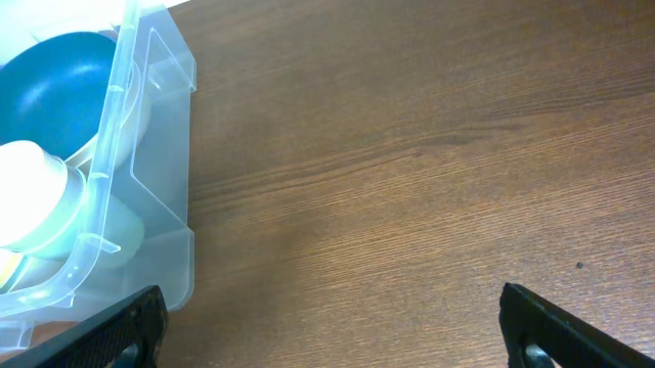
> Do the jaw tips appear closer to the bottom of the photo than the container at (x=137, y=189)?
yes
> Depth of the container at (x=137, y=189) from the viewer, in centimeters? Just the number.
26.0
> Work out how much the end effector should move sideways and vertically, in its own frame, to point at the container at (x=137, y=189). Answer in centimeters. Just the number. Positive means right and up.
[-14.8, -4.2]
